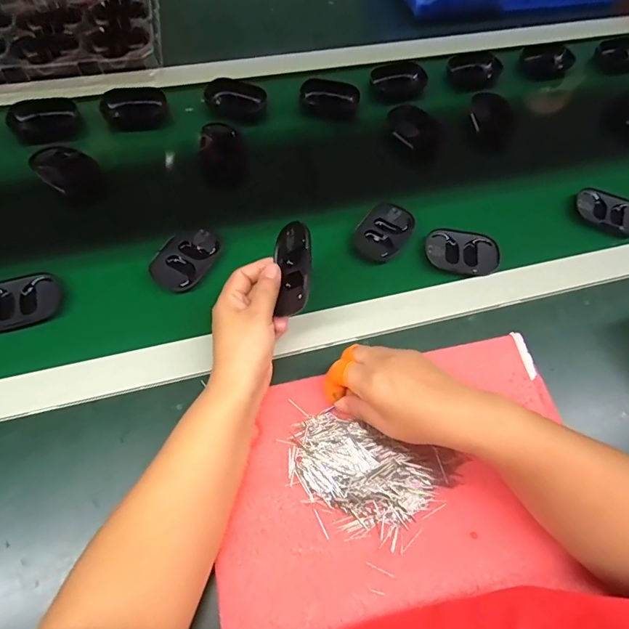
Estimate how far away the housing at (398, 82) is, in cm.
65.6
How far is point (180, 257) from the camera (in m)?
0.484
